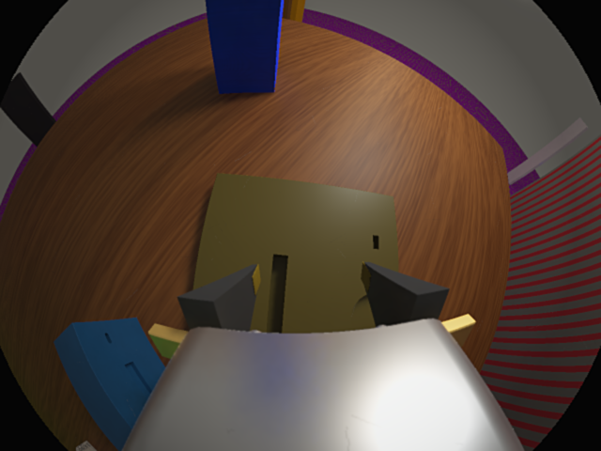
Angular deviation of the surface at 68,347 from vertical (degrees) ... 90
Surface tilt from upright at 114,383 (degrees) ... 0
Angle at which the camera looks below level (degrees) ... 70
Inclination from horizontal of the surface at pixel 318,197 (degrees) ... 0
